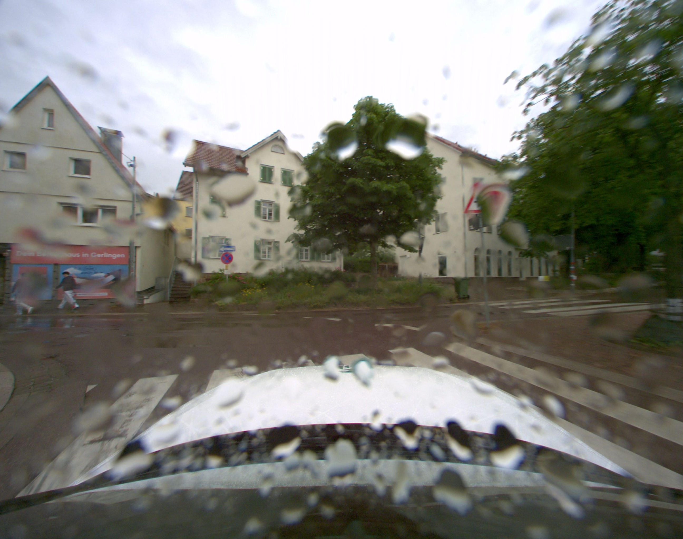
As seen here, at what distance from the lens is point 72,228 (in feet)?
43.9

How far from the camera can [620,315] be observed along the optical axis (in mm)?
6989

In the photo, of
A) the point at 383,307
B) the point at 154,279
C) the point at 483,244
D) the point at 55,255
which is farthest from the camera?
the point at 483,244

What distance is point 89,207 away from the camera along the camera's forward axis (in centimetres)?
1373

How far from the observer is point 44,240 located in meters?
13.0

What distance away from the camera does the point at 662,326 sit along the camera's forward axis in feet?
14.8

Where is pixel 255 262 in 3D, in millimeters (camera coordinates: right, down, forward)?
(-6085, -345, 17149)

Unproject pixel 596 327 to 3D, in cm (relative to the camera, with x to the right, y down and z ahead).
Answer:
(569, 133, 580)

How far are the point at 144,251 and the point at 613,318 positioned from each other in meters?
20.9

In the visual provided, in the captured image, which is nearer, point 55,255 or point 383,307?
point 383,307

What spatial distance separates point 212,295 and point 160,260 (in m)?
8.88

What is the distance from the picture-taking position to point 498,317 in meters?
7.47

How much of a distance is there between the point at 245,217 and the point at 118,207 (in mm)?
6492

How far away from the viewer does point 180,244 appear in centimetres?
2505

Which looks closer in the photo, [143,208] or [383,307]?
[383,307]

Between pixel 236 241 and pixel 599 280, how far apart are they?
75.8 ft

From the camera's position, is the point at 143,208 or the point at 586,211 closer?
the point at 586,211

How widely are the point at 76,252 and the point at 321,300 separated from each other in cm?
1358

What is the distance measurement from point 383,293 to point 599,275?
1409cm

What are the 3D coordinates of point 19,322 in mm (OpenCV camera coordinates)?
(-14303, 2371, 11188)

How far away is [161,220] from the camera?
17.6 meters

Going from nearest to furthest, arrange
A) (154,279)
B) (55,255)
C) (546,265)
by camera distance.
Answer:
(55,255)
(154,279)
(546,265)

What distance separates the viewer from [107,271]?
45.5ft
